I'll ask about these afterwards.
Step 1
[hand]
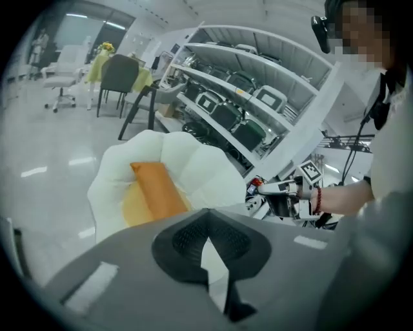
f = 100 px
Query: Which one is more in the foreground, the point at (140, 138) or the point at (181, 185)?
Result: Of the point at (140, 138) and the point at (181, 185), nearest the camera position is the point at (140, 138).
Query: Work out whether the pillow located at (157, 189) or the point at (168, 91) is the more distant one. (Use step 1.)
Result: Of the pillow located at (157, 189) and the point at (168, 91), the one with the larger depth is the point at (168, 91).
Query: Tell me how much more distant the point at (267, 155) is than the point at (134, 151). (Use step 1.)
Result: The point at (267, 155) sits deeper in the scene than the point at (134, 151), by 27.4 in.
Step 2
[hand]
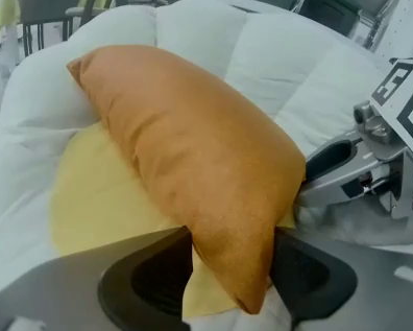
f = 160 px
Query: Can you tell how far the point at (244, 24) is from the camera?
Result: Along the camera's viewing axis, the point at (244, 24) is 12.0 in out.
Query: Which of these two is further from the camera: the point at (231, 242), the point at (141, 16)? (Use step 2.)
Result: Of the point at (231, 242) and the point at (141, 16), the one with the larger depth is the point at (141, 16).
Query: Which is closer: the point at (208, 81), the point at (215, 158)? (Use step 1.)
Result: In the depth comparison of the point at (208, 81) and the point at (215, 158), the closer one is the point at (215, 158).
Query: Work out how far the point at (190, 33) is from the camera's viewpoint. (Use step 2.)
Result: The point at (190, 33) appears at a camera distance of 11.7 in.
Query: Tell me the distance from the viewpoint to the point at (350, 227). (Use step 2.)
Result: The range from the camera to the point at (350, 227) is 7.2 in.
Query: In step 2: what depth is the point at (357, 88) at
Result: The point at (357, 88) sits 8.7 in from the camera.
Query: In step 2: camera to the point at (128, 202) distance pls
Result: Along the camera's viewing axis, the point at (128, 202) is 6.4 in out.
